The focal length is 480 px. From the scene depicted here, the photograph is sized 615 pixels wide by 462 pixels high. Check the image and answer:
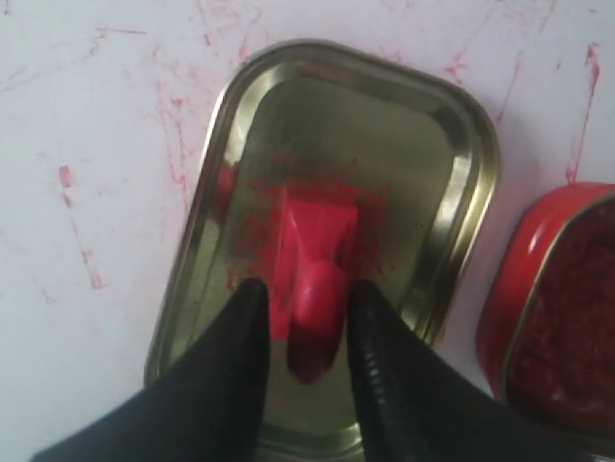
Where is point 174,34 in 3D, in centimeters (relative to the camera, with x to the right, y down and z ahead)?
(-3.8, -5.6, 13.7)

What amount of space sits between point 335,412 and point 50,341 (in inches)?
3.75

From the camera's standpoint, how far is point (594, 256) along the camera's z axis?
0.149 metres

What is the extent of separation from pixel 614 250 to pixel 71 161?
0.166 meters

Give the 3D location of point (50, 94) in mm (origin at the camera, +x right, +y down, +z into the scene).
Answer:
(-74, -39, 139)

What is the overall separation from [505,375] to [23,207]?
0.150 m

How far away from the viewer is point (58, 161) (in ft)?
0.470

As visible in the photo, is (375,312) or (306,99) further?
(306,99)

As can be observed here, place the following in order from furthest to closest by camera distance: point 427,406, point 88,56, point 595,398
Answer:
point 595,398 → point 88,56 → point 427,406

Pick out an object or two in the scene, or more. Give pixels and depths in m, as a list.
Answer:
- yellowish tin lid (396, 124): 0.145 m
- red stamp (313, 261): 0.109 m

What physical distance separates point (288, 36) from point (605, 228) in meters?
0.109

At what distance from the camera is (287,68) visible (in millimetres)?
139

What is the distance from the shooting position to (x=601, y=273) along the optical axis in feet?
0.498

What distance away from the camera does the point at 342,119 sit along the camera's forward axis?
0.472 feet

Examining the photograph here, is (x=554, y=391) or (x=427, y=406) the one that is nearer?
(x=427, y=406)

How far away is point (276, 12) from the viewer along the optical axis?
0.137m

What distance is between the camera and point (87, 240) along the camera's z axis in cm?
14.9

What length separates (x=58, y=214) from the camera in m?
0.147
